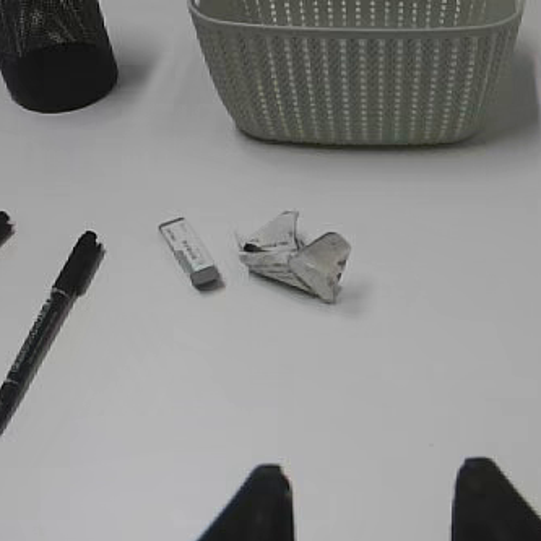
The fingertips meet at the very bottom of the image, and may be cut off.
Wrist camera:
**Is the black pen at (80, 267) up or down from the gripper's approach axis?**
down

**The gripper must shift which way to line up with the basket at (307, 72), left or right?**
left

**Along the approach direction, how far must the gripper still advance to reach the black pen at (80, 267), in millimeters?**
343 millimeters

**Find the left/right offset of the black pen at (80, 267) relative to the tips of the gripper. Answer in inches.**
left 6.4 inches

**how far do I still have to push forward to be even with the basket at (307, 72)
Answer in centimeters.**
41.1 centimeters

